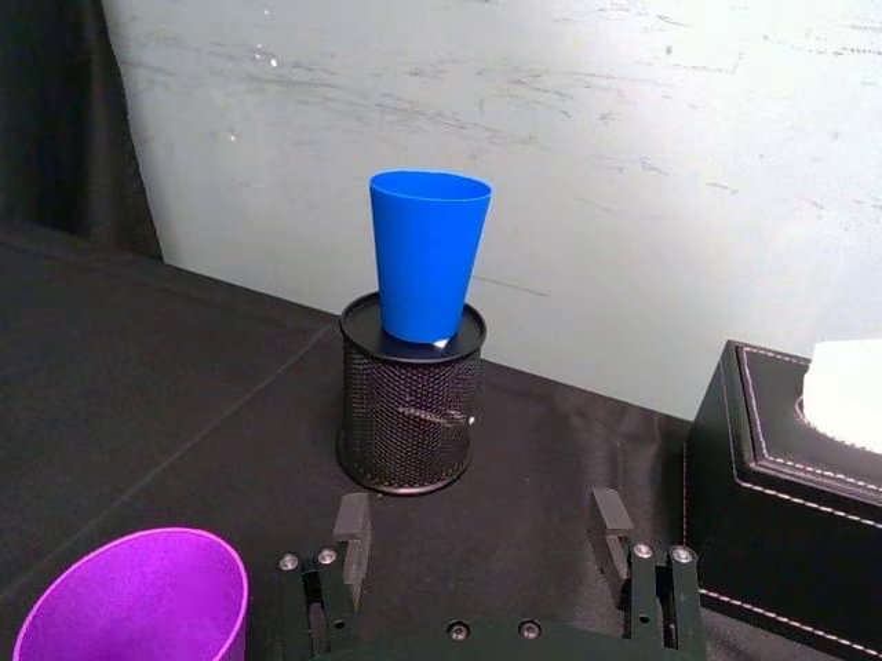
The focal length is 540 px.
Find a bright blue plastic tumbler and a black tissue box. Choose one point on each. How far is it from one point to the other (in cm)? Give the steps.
Bright blue plastic tumbler: at (430, 214), depth ≈ 25.0 cm
Black tissue box: at (782, 503), depth ≈ 23.1 cm
Gap in the image plane ≈ 19.8 cm
Depth gap = 25.0 - 23.1 = 1.9 cm
Total distance = √(gap in the image plane² + depth gap²) = √(19.8² + 1.9²) = 19.9 cm
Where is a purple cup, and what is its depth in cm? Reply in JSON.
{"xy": [160, 595], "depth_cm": 22.1}
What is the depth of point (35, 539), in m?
0.275
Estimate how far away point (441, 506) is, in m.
0.321
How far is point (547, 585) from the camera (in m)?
0.279
